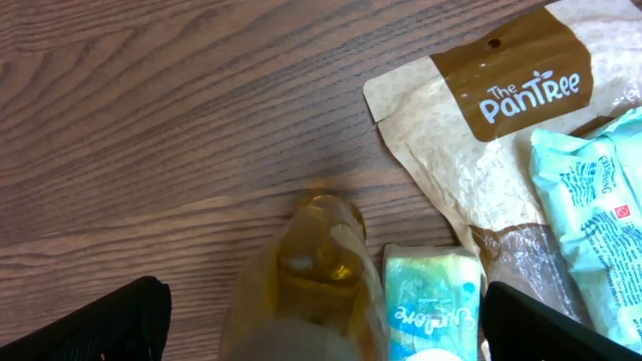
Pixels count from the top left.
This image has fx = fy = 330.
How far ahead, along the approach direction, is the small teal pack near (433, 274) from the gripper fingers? Approx. 6.3 cm
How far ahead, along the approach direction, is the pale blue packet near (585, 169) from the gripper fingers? Approx. 6.1 cm
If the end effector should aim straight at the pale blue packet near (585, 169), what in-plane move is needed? Right: 11.8 cm, up: 1.3 cm
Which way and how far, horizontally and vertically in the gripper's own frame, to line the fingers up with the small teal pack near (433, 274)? Right: 6.0 cm, down: 4.8 cm
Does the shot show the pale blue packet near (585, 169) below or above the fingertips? Above
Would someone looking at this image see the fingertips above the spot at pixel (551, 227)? No
